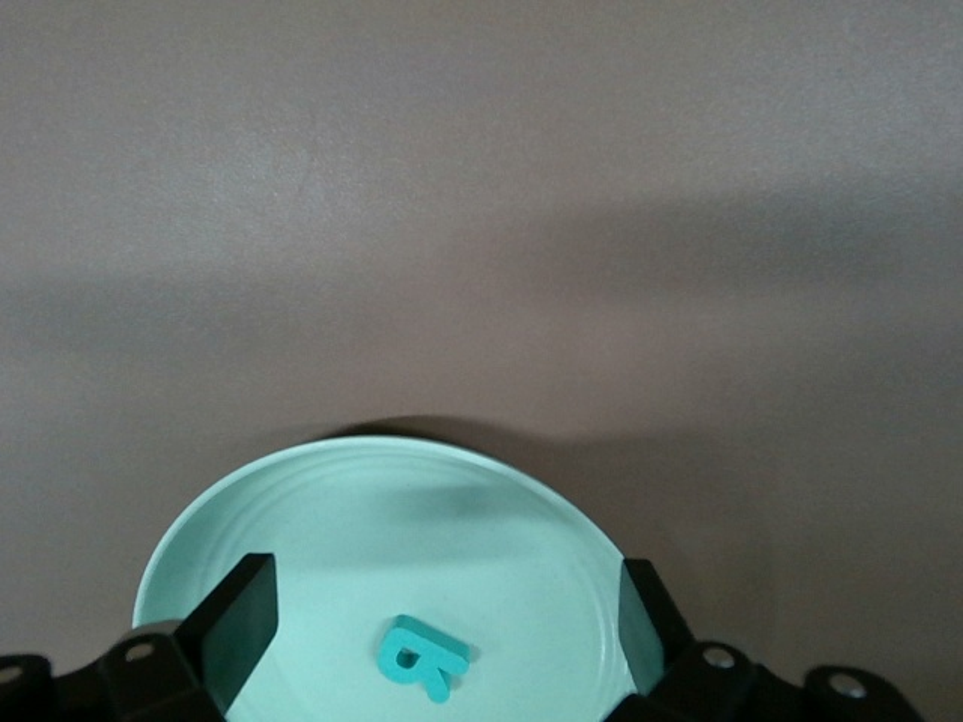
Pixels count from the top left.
1. Which lateral direction in the image, right or left, should the mint green plate at (346,519) be shifted to align with the gripper?
[a] right [b] left
a
2. is the teal letter at (420,658) right of your jaws?
[a] No [b] Yes
a
3. Toward the mint green plate at (346,519) in the image: is the teal letter at (420,658) moved up or down?
[a] up [b] down
a
